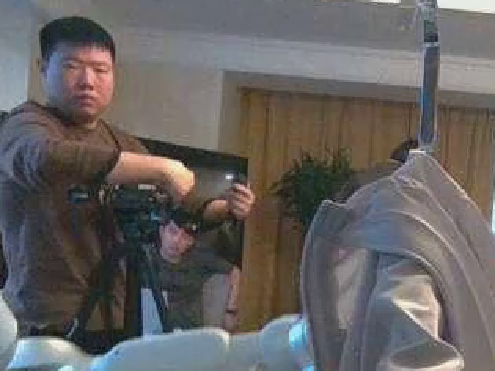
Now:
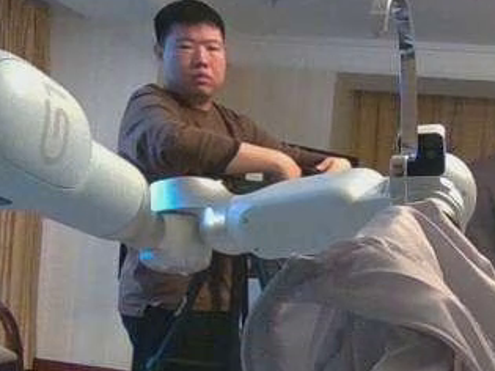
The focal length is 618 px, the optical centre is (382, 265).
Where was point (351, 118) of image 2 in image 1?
[240, 116]
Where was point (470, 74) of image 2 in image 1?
[358, 76]
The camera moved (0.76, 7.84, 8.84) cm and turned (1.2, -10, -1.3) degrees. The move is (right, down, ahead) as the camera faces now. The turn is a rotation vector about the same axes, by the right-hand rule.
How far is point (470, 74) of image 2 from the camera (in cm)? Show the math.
In image 1: (358, 76)
Lens distortion: small
Corrected for the turn = (358, 76) rotated by (-1.2, 10, 1.3) degrees = (470, 89)
Parallax in y = 89 − 74 = 15 px
Pixels from centre = 89 − 265 = -176 px
Depth = (focal length × move down − pixels from centre × move ahead) / parallax = (618 × 7.84 − (-176) × 8.84) / 15 = (4845.12 − (-1555.84)) / 15 = 6400.96 / 15 = 426.7 cm
